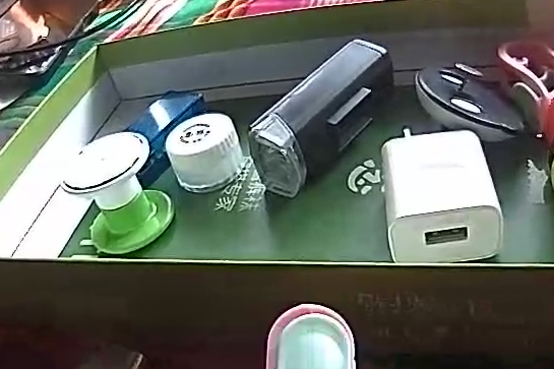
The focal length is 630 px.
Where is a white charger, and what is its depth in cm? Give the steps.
Position in the image: (442, 197)
Endpoints: (386, 200), (495, 191)
Span in the image = sqrt((495 - 386)^2 + (200 - 191)^2) = 109 px
True span: about 3.2 cm
Distance from the camera = focal length * true span / span in the image = 630 * 3.2 / 109 = 18.5 cm
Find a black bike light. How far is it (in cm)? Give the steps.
Position in the image: (323, 116)
Endpoints: (293, 88), (348, 141)
Span in the image = sqrt((348 - 293)^2 + (141 - 88)^2) = 76 px
True span: about 2.7 cm
Distance from the camera = focal length * true span / span in the image = 630 * 2.7 / 76 = 22.4 cm
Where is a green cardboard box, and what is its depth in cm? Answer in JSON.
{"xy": [267, 279], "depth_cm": 15.6}
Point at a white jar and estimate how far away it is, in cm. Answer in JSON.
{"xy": [203, 151], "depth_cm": 22.4}
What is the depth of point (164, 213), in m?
0.23
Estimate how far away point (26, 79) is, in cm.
35.7
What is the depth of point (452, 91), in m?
0.21
